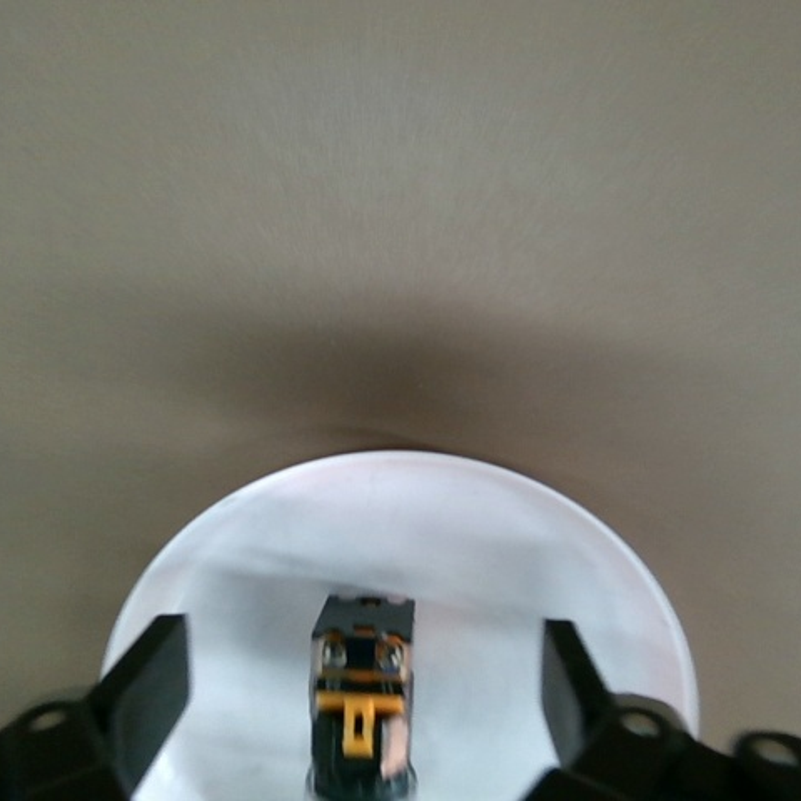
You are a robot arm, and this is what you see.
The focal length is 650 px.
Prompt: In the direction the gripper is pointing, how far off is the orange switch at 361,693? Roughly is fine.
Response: Approximately 0.01 metres.

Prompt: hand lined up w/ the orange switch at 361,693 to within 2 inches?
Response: Yep

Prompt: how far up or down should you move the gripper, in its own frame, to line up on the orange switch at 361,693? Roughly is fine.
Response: Down 0.02 metres.

